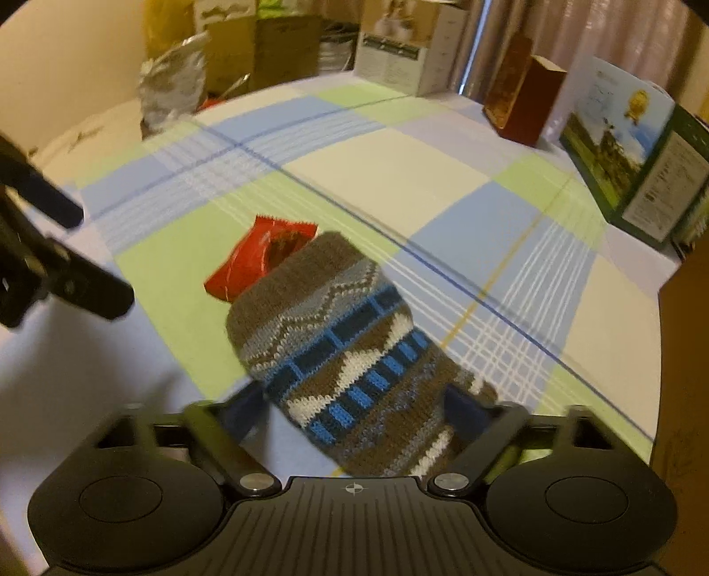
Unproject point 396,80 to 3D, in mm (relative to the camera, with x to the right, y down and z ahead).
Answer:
(73, -383, 463)

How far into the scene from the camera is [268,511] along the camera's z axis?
0.048 metres

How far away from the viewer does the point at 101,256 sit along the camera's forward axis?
204mm

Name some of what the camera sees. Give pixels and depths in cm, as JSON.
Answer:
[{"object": "packet", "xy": [261, 259], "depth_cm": 18.5}]

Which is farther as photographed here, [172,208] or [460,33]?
[460,33]

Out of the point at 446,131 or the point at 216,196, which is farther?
the point at 446,131

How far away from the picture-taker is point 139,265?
204 millimetres

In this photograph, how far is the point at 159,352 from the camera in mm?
169

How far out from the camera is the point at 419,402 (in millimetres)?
149

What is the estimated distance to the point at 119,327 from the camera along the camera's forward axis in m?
0.172

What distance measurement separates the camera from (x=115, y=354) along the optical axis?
162 millimetres

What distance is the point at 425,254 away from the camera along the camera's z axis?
246 mm

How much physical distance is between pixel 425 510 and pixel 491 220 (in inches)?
11.27

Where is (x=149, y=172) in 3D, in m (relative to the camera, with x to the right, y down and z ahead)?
(-0.209, -0.139, 0.274)

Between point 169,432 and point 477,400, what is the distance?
0.103 meters

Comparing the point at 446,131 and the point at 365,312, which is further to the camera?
the point at 446,131

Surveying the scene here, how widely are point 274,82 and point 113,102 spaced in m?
0.831

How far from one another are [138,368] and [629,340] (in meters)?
0.378
